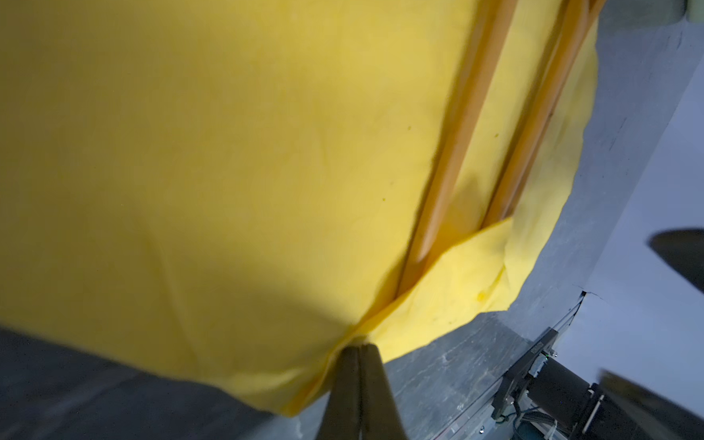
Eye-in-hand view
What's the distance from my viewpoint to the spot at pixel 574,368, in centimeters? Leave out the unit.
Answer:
62.1
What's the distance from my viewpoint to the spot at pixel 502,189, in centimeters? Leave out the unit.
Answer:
11.1
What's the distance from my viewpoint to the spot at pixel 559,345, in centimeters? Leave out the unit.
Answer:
63.1
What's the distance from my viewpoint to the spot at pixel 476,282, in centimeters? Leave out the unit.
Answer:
11.7
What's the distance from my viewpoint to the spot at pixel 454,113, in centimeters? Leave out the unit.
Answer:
7.7
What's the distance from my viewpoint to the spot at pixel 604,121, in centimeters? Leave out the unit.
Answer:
19.1
